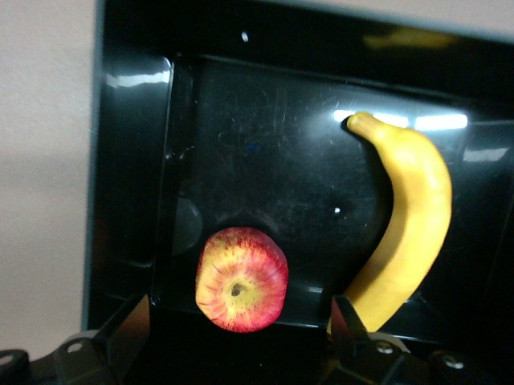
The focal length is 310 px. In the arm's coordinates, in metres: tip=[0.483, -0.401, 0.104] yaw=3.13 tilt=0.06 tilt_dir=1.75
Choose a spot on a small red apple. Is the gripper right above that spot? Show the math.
Small red apple: pixel (242, 279)
Spot straight below the gripper: (243, 280)
Offset right in the image: about -0.001 m
Offset up in the image: about 0.000 m
Image right, in the arm's axes = (cos(yaw), sin(yaw)) = (cos(3.13), sin(3.13)) = (-1.000, 0.012)
Image up, in the arm's axes = (-sin(yaw), cos(yaw)) = (-0.012, -1.000)
Move = offset right * image right + offset up * image up = -0.001 * (-1.000, 0.012) + 0.000 * (-0.012, -1.000) = (0.001, 0.000) m
Goal = tip + move = (0.483, -0.401) + (0.001, 0.000) = (0.484, -0.401) m
Distance to move = sqrt(0.001^2 + 0.000^2) = 0.001 m
Lined up (within 0.02 m)? 0.001 < 0.02, so yes
